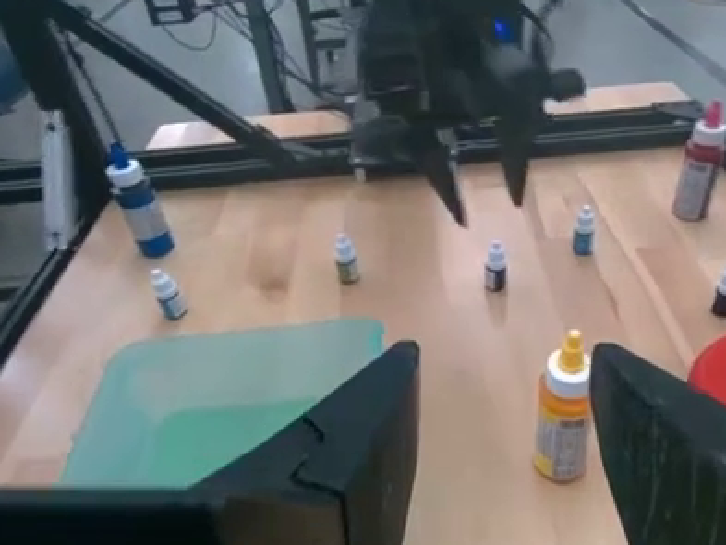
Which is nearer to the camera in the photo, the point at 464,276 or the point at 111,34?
the point at 464,276

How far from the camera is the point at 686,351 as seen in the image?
443mm

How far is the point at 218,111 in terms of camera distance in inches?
27.15

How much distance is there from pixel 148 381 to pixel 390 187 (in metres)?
0.356

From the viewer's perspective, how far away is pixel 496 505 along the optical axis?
0.371 meters

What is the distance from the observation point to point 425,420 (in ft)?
1.417

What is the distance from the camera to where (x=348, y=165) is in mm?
727

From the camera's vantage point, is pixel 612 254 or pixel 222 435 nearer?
pixel 222 435

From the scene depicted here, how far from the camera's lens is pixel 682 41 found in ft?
11.599

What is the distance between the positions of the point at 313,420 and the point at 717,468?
4.7 cm

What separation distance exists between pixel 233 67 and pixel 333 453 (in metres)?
3.075

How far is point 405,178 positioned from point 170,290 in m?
0.299

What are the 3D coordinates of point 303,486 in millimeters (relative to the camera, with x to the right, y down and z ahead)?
(-6, 21, 61)

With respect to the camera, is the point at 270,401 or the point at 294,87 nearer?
the point at 270,401

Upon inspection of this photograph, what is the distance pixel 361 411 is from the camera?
0.078m

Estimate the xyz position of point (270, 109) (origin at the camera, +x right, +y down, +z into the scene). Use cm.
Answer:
(-31.2, -56.5, 216.0)

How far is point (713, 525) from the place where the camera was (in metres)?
0.061
